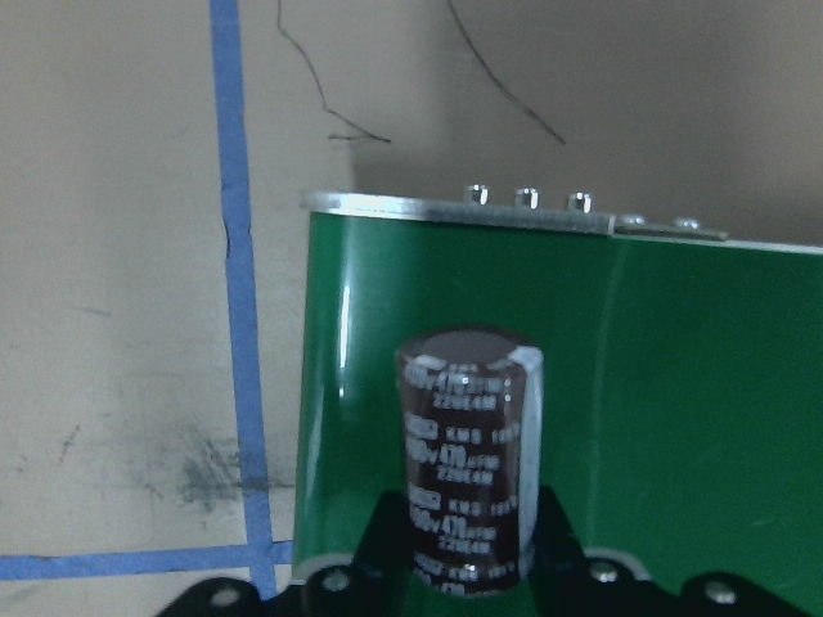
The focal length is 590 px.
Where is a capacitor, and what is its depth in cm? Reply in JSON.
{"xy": [470, 379], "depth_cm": 12.1}
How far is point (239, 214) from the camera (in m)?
0.221
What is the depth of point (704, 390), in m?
0.172
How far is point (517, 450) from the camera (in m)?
0.128
